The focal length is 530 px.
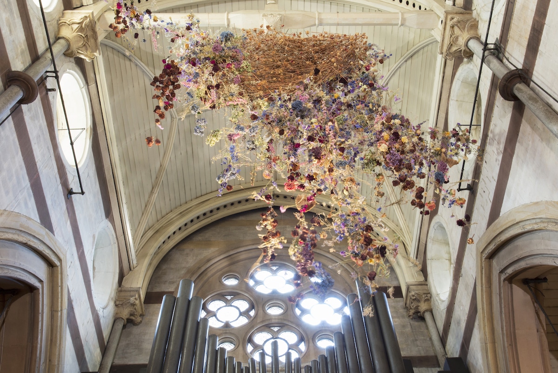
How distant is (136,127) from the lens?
8984 millimetres

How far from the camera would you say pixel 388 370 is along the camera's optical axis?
6.22 meters

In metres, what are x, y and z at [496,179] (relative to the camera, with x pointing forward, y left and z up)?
(5.99, -2.45, 0.08)

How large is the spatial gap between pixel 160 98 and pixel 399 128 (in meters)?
2.82

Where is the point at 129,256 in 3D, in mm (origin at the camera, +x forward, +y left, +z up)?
(8664, 2427, -1140)

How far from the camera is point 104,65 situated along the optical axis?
8070 mm

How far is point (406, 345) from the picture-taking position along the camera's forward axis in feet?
26.3

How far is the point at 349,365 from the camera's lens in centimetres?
641

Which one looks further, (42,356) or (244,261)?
(244,261)

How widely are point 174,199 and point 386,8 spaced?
5142 mm

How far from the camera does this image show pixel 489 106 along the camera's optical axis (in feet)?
20.5

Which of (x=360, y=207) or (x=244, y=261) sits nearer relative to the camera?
(x=360, y=207)

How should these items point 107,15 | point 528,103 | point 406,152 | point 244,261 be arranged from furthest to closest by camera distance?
point 244,261 > point 107,15 > point 406,152 > point 528,103

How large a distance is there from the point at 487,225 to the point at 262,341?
400 centimetres

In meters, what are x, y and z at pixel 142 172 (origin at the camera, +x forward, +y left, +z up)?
(9.31, 2.40, 0.25)

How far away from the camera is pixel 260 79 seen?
6688 mm

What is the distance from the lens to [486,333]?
20.2ft

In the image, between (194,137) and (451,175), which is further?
(194,137)

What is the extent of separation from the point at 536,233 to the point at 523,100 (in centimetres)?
132

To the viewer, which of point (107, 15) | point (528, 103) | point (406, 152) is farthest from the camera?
point (107, 15)

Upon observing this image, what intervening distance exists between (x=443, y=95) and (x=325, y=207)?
381 centimetres

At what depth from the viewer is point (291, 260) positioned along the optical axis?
9.65 m

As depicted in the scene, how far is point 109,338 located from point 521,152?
20.0ft
